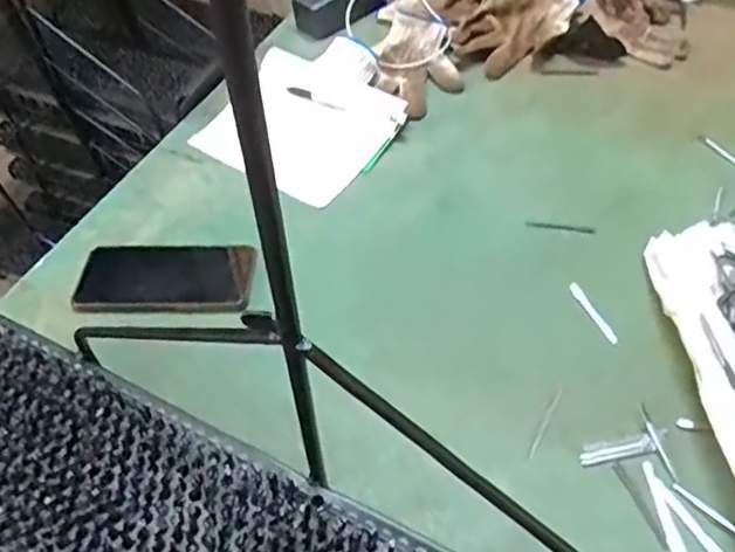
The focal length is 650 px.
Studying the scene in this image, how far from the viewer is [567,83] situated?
0.80 meters

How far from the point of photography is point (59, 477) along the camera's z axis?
42.1cm

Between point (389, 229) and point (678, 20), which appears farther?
point (678, 20)

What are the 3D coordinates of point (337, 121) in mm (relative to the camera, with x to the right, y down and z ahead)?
(-35, -182, 769)

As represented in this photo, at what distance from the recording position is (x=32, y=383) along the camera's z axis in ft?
1.54

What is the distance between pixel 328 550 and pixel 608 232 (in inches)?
16.70

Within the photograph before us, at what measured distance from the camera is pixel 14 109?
4.461ft

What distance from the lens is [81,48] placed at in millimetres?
1172

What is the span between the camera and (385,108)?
76.5 cm

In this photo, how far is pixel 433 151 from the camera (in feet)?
2.44

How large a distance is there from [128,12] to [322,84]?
48.4 centimetres

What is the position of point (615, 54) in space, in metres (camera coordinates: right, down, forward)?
(0.311, -0.279, 0.823)

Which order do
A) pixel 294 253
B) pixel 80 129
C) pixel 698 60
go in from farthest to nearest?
pixel 80 129 > pixel 698 60 > pixel 294 253

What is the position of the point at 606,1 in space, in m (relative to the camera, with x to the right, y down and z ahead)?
(0.321, -0.368, 0.879)

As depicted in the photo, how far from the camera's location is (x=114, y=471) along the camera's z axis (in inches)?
16.72

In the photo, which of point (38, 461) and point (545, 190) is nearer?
point (38, 461)

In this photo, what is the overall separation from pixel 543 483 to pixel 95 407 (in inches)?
12.62

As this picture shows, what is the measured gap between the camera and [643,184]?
0.69 m

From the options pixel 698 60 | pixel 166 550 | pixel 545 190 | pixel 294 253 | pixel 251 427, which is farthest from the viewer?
pixel 698 60

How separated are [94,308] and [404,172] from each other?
34.7 centimetres

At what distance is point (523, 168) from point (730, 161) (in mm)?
226

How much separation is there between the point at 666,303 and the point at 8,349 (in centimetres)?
53.5

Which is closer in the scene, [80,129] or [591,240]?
[591,240]
